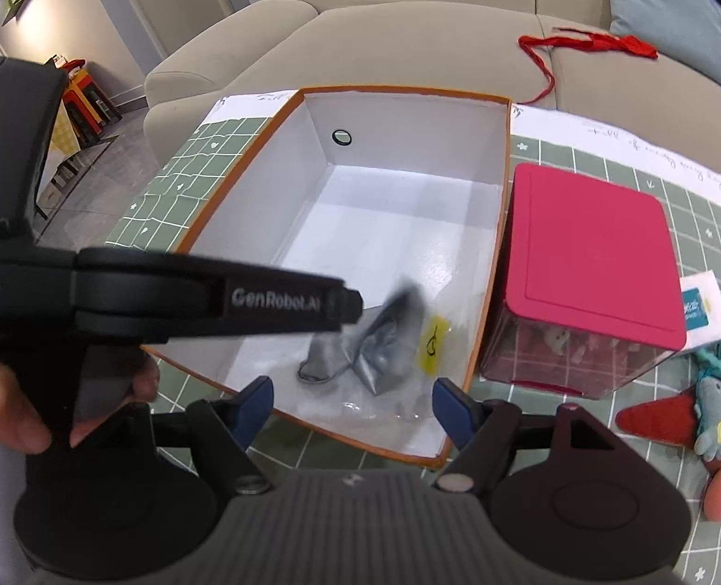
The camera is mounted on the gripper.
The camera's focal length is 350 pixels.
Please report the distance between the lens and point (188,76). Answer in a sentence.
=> It's 67.6 centimeters away.
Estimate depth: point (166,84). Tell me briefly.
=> About 70.4 centimeters from the camera.
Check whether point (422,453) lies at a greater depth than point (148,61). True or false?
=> False.
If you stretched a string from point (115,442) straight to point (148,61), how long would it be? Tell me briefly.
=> roughly 254.8 centimeters
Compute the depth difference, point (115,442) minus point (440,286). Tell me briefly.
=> Something like -23.5 centimeters.
